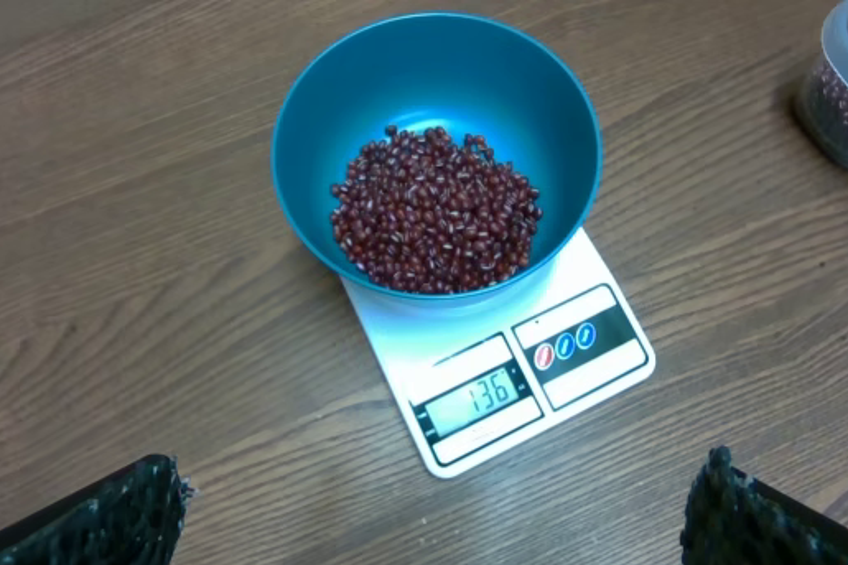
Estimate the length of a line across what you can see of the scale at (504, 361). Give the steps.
Actual size ≈ 15.3 cm
Edges: (388, 384), (609, 273)
Apparent size = sqrt((609 - 388)^2 + (384 - 273)^2) = 247 px
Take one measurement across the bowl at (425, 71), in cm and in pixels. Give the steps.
Actual size ≈ 16.7 cm
Edges: (272, 157), (601, 157)
Apparent size = 601 - 272 = 329 px
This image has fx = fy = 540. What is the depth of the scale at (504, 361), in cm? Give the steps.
Distance from the camera = focal length * actual size / apparent size = 540 * 15.3 / 247 = 33.4 cm
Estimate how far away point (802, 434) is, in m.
0.324
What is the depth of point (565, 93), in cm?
29.2
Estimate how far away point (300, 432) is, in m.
0.326
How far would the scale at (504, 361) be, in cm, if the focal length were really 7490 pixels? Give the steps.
Distance from the camera = focal length * actual size / apparent size = 7490 * 15.3 / 247 = 464.0 cm
